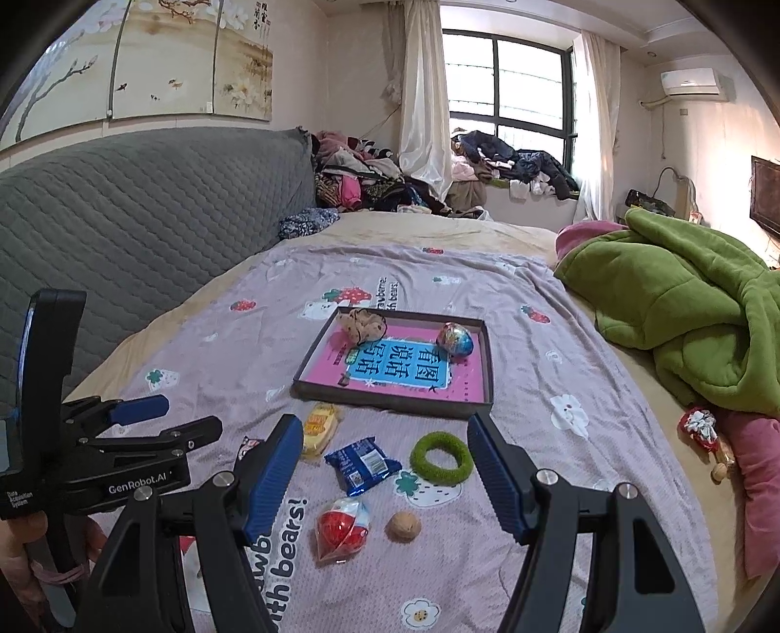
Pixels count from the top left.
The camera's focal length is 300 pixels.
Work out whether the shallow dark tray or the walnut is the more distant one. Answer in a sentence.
Seen from the camera, of the shallow dark tray and the walnut the further one is the shallow dark tray.
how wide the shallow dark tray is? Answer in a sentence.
The breadth of the shallow dark tray is about 31.9 centimeters.
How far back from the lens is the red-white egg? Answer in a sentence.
From the viewpoint of this photo, the red-white egg is 22.5 centimeters away.
